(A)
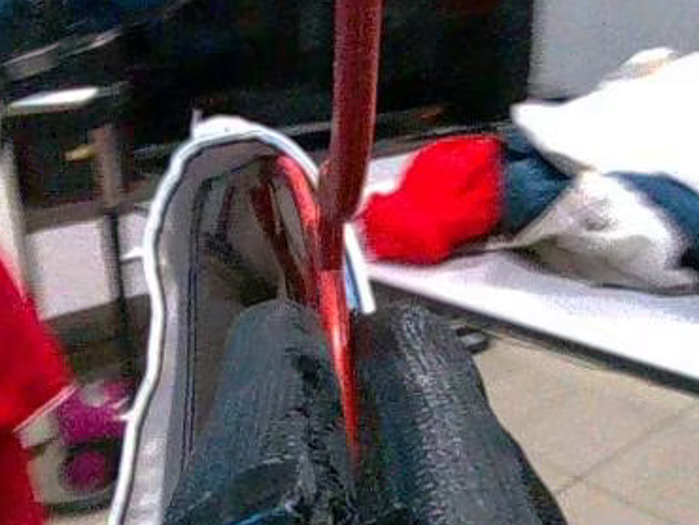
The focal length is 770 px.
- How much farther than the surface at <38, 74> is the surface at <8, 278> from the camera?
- 0.555 m
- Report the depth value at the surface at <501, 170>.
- 0.917 m
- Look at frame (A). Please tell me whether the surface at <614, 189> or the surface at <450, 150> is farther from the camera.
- the surface at <450, 150>
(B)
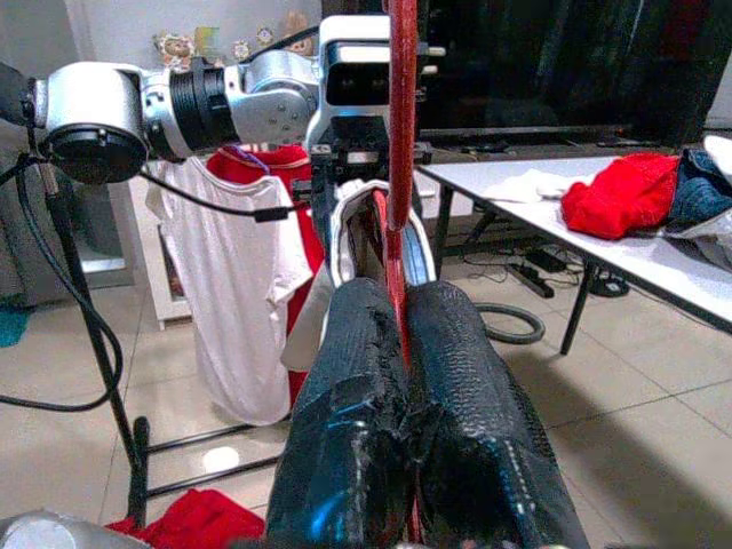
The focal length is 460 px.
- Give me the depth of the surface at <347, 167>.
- 0.287 m
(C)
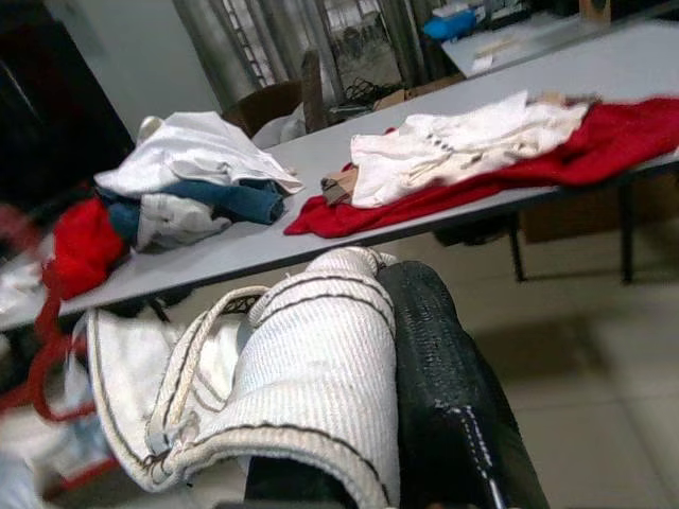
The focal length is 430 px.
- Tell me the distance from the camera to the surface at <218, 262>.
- 0.693 m
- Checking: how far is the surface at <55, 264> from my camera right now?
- 0.821 m
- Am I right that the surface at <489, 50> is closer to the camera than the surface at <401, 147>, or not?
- no
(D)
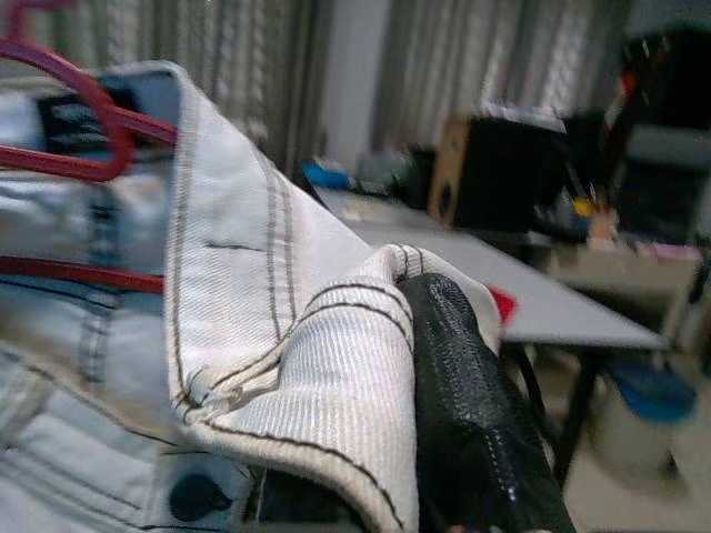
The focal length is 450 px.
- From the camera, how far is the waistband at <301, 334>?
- 0.066 m
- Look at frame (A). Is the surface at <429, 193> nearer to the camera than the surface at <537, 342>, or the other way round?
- the surface at <537, 342>
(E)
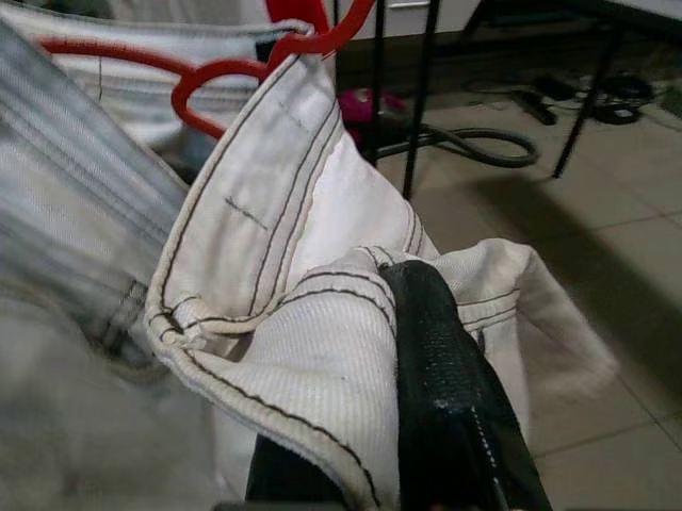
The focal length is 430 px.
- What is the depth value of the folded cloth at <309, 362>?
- 0.059 m
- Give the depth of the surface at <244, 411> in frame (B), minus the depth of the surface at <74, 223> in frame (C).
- 0.211 m
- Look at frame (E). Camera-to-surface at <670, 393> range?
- 0.917 m
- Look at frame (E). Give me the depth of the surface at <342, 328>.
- 0.063 m
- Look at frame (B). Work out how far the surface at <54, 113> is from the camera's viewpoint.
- 0.301 m
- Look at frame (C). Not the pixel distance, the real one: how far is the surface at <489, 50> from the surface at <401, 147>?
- 0.786 m
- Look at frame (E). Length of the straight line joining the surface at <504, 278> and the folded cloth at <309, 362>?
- 0.070 m
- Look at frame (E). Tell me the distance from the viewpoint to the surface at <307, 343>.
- 0.062 m
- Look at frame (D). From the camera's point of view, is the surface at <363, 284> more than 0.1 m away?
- no
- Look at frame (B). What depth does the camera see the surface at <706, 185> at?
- 0.690 m
